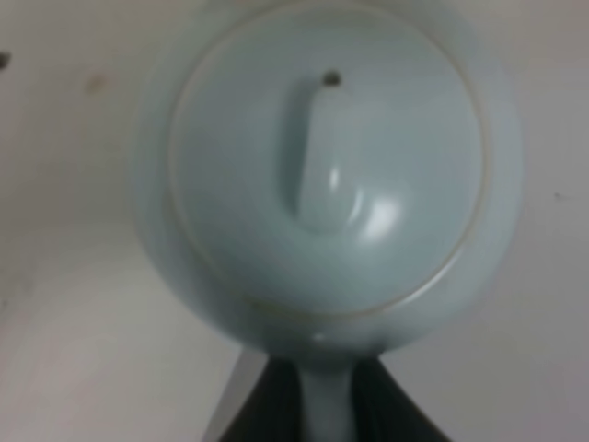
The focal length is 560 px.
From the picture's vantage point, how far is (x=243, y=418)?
90 mm

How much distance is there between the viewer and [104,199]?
232mm

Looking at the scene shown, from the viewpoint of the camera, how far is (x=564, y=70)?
0.287 meters

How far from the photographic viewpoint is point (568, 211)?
0.298m

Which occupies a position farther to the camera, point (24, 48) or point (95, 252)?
point (95, 252)

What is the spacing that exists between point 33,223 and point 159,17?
9.0 centimetres

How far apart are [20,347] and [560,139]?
27.7cm

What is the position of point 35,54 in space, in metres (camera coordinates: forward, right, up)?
(0.179, -0.082, 0.053)

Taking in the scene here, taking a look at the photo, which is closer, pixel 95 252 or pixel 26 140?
pixel 26 140

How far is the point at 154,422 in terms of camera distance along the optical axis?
302 mm

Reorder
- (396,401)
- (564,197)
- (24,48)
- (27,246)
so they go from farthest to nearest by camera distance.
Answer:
(564,197)
(27,246)
(24,48)
(396,401)

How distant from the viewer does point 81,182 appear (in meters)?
0.221

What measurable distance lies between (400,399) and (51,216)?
0.172 metres

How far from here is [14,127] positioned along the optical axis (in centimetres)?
18.8

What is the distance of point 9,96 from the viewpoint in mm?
180

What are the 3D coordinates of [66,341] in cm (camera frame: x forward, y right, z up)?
(25.4, -10.3, -5.3)

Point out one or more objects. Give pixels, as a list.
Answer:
- blue porcelain teapot (328,165)

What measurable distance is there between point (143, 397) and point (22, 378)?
0.063 metres
